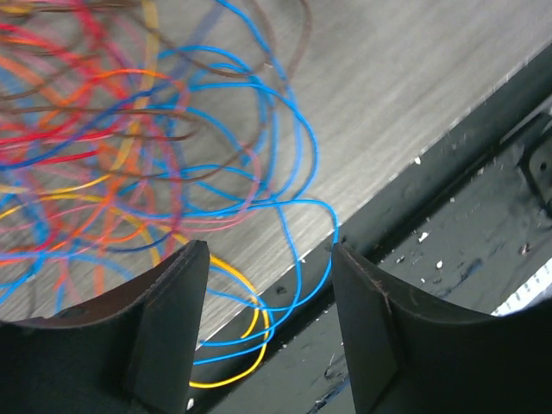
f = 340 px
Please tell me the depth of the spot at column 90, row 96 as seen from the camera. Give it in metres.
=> 0.171
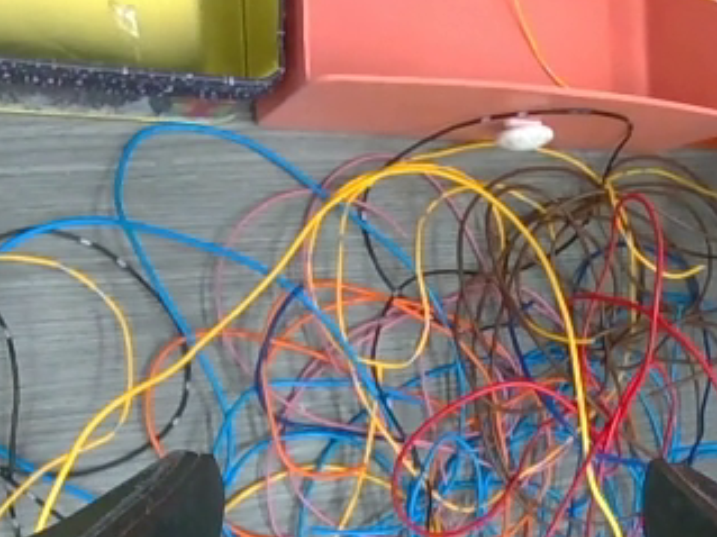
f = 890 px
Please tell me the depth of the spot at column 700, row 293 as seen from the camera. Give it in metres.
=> 0.401
